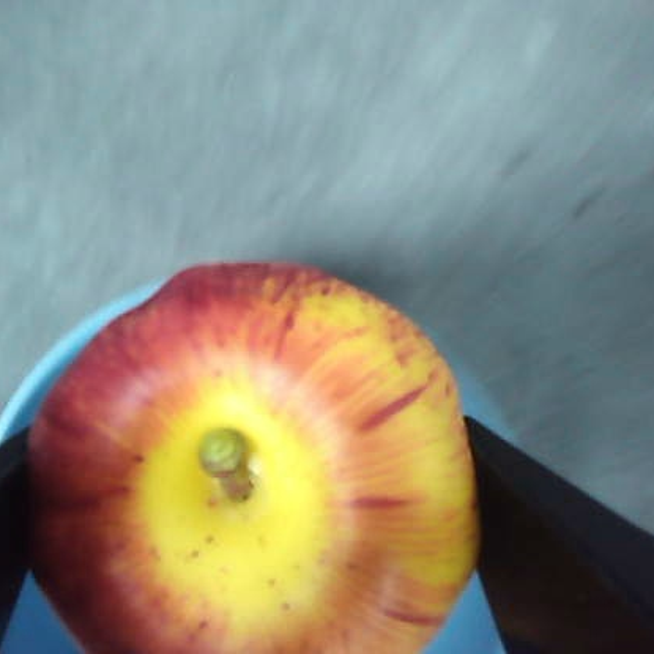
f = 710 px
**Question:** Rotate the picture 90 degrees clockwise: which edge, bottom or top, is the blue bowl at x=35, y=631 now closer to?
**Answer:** Top.

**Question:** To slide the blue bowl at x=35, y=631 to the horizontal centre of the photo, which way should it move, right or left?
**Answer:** Right.

